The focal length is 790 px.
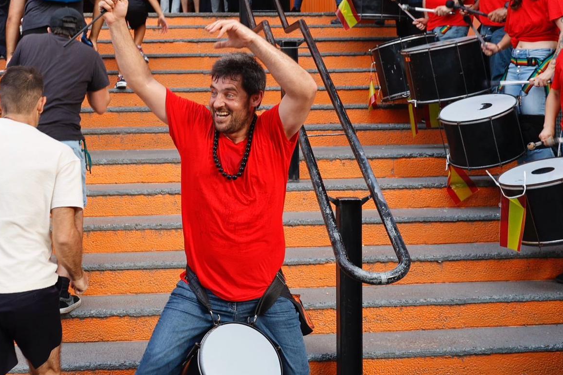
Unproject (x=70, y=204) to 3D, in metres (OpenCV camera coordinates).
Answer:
(-0.87, 0.07, 3.21)

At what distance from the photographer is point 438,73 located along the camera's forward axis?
5.82 m

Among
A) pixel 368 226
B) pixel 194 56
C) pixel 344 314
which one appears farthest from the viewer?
pixel 194 56

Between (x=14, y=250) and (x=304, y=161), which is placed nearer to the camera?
(x=14, y=250)

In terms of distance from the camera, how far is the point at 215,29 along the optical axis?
294 centimetres

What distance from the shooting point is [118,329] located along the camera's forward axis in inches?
177

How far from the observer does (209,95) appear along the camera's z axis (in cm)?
733

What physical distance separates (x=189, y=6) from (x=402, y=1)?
4.42 m

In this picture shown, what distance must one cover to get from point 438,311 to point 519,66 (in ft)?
6.84

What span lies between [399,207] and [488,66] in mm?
1299

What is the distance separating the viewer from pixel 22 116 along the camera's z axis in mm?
3279

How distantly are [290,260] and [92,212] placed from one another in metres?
1.51

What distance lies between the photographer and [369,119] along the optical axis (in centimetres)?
716

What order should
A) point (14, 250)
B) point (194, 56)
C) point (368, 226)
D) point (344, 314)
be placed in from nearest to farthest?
1. point (14, 250)
2. point (344, 314)
3. point (368, 226)
4. point (194, 56)

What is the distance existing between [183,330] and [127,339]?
1445 mm

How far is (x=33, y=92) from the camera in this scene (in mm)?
3299

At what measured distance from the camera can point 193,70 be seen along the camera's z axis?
761 cm

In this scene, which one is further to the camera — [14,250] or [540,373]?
[540,373]

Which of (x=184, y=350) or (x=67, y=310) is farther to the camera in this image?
(x=67, y=310)

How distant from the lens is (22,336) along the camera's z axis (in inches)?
124

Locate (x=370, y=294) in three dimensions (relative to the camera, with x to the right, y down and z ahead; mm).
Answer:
(537, 650, 4885)

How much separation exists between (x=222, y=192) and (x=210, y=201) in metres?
0.06

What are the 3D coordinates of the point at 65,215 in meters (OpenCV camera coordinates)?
(-0.89, 0.11, 3.20)
